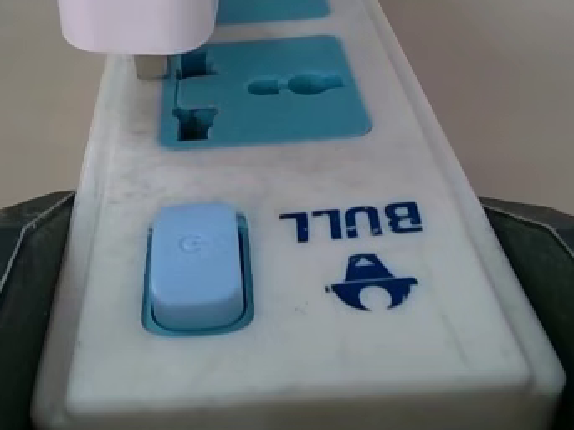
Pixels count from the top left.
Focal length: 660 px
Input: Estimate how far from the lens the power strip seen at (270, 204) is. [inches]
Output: 3.4 inches, roughly.
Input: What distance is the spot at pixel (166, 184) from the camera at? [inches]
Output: The spot at pixel (166, 184) sits about 3.5 inches away.
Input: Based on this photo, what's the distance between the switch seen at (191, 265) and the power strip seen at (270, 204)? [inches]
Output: About 0.6 inches.
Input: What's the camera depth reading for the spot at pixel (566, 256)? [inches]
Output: The spot at pixel (566, 256) sits about 2.9 inches away.
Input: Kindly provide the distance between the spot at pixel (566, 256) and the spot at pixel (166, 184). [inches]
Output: Estimated: 1.9 inches.
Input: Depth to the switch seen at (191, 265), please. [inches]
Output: Maybe 2.9 inches.
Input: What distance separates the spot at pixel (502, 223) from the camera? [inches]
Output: That's 3.4 inches.
